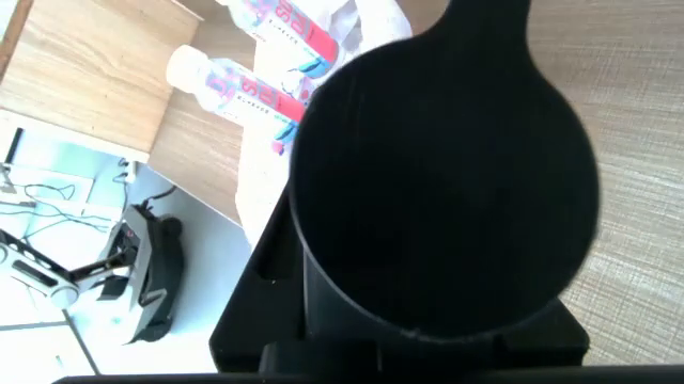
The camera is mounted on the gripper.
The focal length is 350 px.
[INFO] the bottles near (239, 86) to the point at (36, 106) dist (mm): 482
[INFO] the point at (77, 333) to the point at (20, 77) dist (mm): 2433
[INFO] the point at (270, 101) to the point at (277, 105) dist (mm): 9
